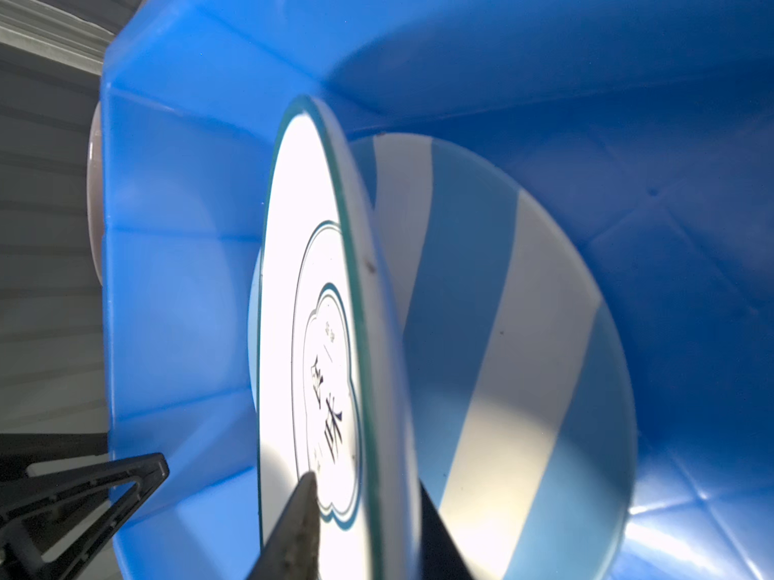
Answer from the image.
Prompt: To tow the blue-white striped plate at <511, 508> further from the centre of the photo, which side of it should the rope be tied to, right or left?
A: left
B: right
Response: B

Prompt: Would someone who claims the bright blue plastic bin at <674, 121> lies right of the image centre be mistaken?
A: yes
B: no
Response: B

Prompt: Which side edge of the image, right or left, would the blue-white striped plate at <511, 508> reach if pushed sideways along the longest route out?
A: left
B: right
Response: A

